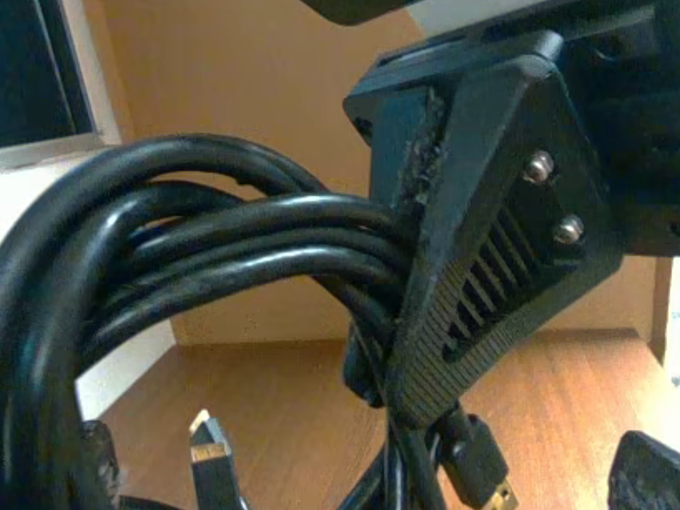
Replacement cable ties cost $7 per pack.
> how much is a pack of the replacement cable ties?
A pack costs $7.
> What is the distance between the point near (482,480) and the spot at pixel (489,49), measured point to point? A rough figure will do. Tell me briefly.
It's about 102 mm.
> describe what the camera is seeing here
A close-up of looped black cables running into a dark bracket, with a brown surface and tan panel behind.
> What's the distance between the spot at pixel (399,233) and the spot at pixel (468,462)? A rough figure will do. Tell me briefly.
Looks like 54 mm.
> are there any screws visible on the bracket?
Yes, two of them.
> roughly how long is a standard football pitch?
A standard football pitch is about 105 metres long.
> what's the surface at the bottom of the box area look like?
It's brown with a wood-grain pattern.
